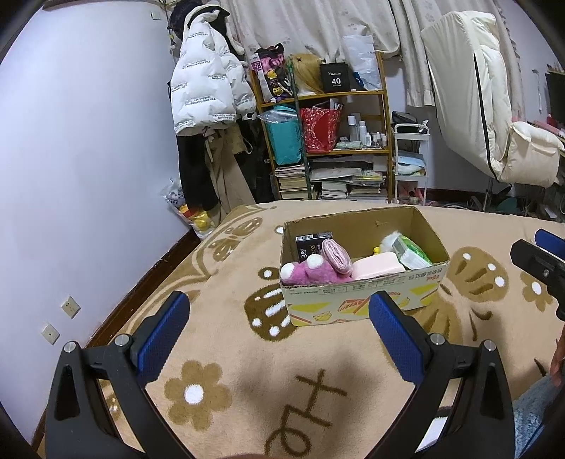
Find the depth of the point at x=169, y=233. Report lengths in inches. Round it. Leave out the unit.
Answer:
49
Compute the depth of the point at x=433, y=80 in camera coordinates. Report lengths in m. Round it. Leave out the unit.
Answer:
0.71
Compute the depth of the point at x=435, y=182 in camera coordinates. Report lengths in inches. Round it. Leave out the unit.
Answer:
47
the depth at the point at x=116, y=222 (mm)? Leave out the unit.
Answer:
912
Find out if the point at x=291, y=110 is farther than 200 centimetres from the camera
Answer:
nope
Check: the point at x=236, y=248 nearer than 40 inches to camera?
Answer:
yep
